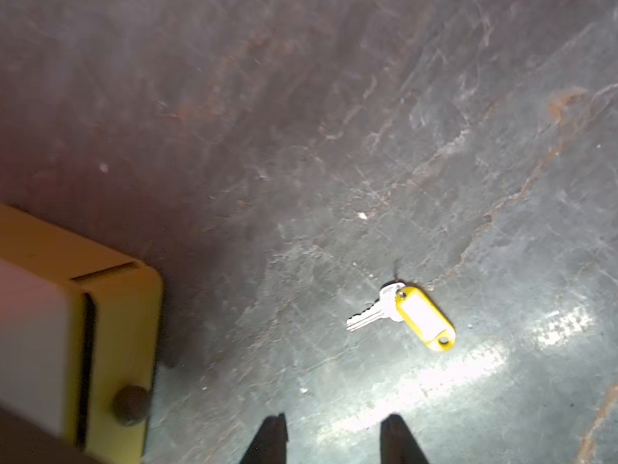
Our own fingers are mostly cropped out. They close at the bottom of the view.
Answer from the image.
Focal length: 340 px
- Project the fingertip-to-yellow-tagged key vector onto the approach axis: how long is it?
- 12.7 cm
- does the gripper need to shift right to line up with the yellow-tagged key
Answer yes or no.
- yes
